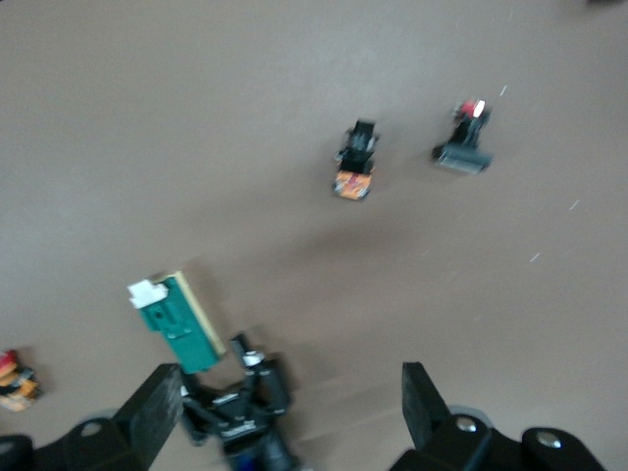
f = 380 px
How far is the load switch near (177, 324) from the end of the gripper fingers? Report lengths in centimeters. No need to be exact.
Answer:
31cm.
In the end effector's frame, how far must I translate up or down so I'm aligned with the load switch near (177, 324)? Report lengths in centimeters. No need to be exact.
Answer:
Down: 7cm.
